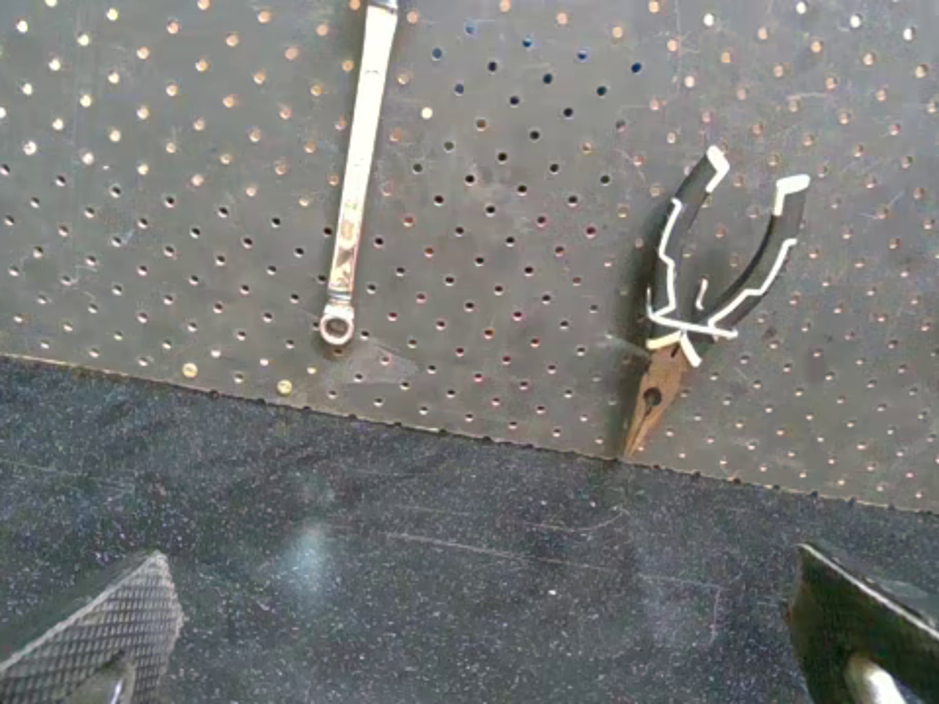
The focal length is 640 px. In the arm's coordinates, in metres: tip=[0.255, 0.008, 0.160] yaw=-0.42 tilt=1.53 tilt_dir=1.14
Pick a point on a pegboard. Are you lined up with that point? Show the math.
Pegboard: at (98, 139)
Going straight down, the gripper lands: below the image
Offset right in the image ≈ -0.188 m
Offset up in the image ≈ 0.230 m
Image right, in the arm's axes = (cos(yaw), sin(yaw)) = (cos(-0.42), sin(-0.42)) = (0.913, -0.408)
Image up, in the arm's axes = (-sin(yaw), cos(yaw)) = (0.408, 0.913)
Move = offset right × image right + offset up × image up = -0.188 × (0.913, -0.408) + 0.230 × (0.408, 0.913) = (-0.078, 0.287) m
New position = tip + move = (0.255, 0.008) + (-0.078, 0.287) = (0.177, 0.295) m
Length of the move = √((-0.078)² + 0.287²) = 0.297 m
Lined up (within 0.02 m)? 0.297 ≥ 0.02, so no
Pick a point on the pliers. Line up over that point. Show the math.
Pliers: at (699, 306)
Going straight down, the gripper lands: below the image
Offset right in the image ≈ 0.119 m
Offset up in the image ≈ 0.244 m
Image right, in the arm's axes = (cos(yaw), sin(yaw)) = (cos(-0.42), sin(-0.42)) = (0.913, -0.408)
Image up, in the arm's axes = (-sin(yaw), cos(yaw)) = (0.408, 0.913)
Move = offset right × image right + offset up × image up = 0.119 × (0.913, -0.408) + 0.244 × (0.408, 0.913) = (0.208, 0.174) m
New position = tip + move = (0.255, 0.008) + (0.208, 0.174) = (0.463, 0.182) m
Length of the move = √(0.208² + 0.174²) = 0.271 m
Lined up before moving (within 0.02 m)? 0.271 ≥ 0.02, so no
